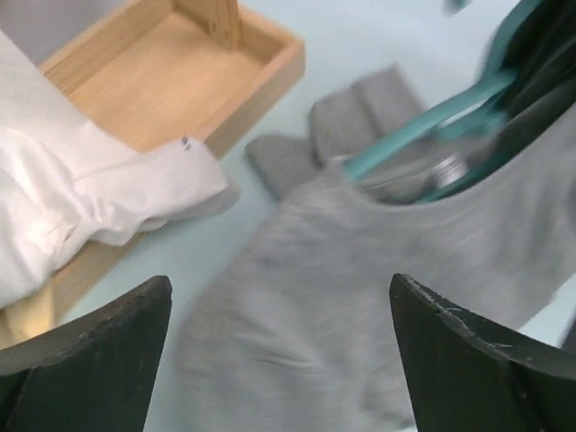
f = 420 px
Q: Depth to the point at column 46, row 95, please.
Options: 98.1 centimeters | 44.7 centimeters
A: 44.7 centimeters
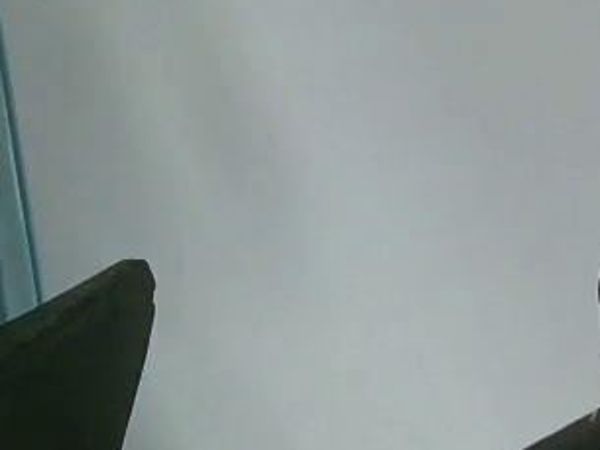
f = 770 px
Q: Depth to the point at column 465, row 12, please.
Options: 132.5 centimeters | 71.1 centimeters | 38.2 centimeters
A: 38.2 centimeters
